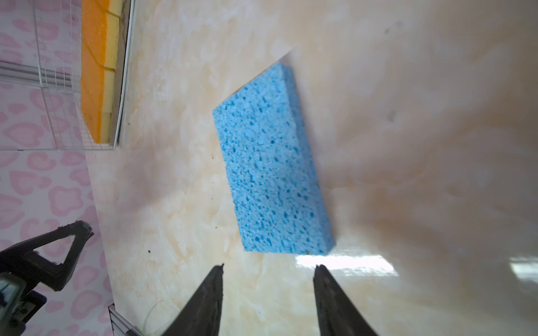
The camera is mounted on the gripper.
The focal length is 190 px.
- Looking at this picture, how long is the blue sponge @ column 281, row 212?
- approximately 0.120 meters
